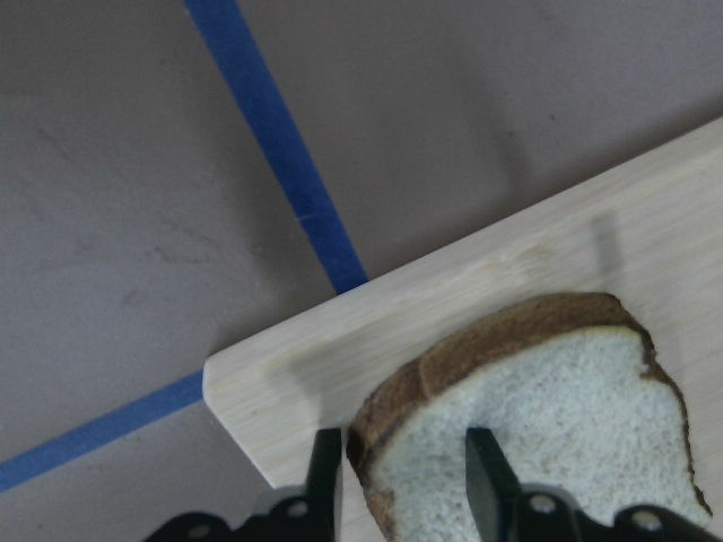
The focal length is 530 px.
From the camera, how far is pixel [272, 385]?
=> ~14.3 centimeters
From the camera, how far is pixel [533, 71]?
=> ~13.3 centimeters
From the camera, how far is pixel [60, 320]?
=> ~13.8 centimeters
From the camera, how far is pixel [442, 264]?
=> ~14.4 centimeters
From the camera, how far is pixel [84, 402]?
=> ~15.1 centimeters
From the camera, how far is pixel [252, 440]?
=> ~15.1 centimeters
